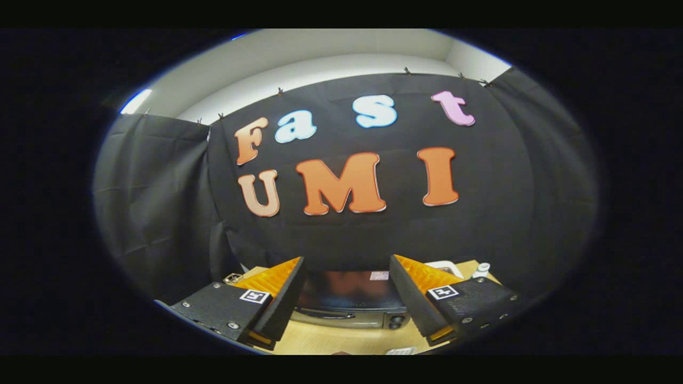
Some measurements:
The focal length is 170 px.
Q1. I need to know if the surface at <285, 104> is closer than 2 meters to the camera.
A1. Yes.

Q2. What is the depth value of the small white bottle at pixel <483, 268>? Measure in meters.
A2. Looks like 0.345 meters.

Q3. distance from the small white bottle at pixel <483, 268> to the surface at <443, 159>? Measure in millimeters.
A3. Somewhere around 509 millimeters.

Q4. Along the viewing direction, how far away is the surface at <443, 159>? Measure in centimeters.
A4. About 63.7 centimeters from the camera.

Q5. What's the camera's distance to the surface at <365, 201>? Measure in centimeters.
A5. Close to 72.1 centimeters.

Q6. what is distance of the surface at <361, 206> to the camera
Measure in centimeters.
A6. That's 72.6 centimeters.

